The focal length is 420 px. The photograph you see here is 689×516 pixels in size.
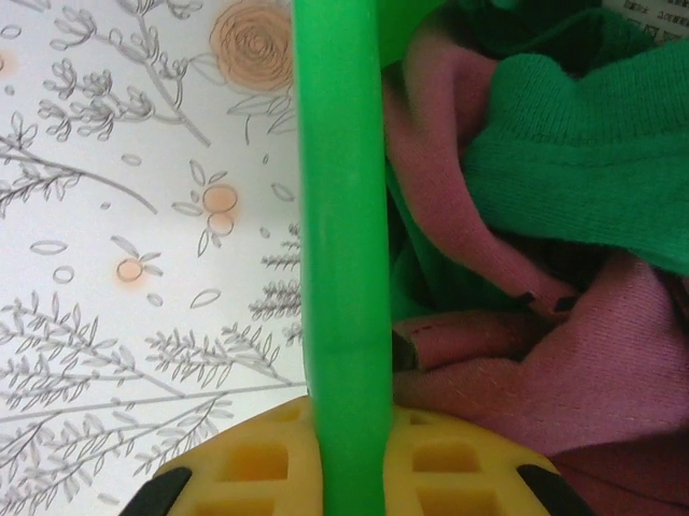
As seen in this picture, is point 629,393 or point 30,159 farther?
point 30,159

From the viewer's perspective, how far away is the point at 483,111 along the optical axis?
9.1 centimetres

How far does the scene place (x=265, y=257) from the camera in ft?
0.547

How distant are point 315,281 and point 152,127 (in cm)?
12.4

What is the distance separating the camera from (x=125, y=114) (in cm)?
15.9

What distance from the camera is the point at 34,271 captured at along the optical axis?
0.491 ft

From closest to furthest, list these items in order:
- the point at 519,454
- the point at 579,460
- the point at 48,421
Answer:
the point at 519,454 < the point at 579,460 < the point at 48,421

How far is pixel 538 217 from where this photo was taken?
78 millimetres

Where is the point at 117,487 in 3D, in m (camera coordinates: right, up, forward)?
(-0.084, -0.084, 0.152)

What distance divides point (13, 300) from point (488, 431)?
0.533 ft

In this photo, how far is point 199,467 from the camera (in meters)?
0.064

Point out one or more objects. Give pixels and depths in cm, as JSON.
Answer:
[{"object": "dark green shirt", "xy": [581, 140], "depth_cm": 7.8}]

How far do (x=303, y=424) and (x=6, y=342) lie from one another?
5.20 inches

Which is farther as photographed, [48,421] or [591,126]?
[48,421]

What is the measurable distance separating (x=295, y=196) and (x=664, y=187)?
12.7 centimetres

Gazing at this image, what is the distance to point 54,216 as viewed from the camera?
152mm

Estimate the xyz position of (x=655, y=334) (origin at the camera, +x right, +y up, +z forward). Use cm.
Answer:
(5.3, -1.3, 7.1)

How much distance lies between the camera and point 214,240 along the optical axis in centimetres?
16.3
